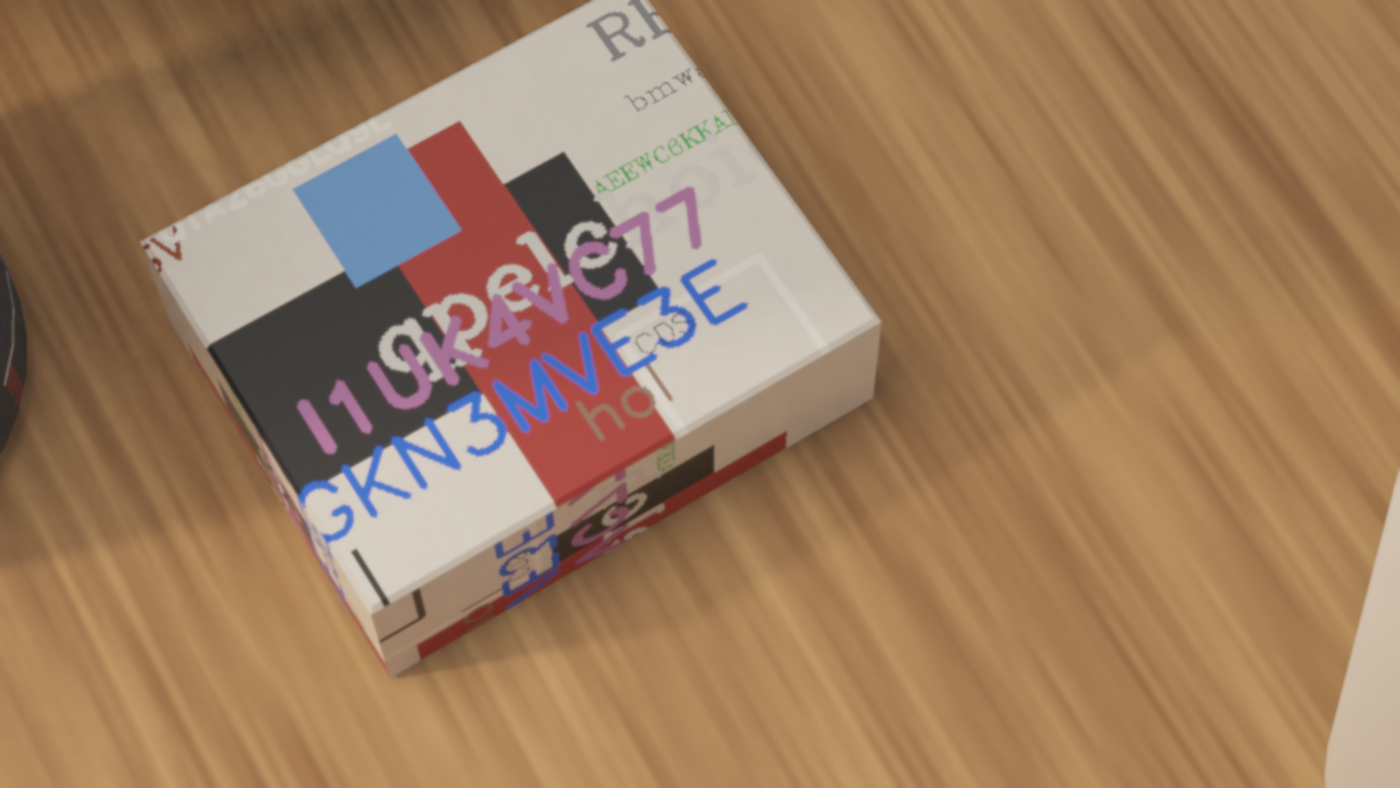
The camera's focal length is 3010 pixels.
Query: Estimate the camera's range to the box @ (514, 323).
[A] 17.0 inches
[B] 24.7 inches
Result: A
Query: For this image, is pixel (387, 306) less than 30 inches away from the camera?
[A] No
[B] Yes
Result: B
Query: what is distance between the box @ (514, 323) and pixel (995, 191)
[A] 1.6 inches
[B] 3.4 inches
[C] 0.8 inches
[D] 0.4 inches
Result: B
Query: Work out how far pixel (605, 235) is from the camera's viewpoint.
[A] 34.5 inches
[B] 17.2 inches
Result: B
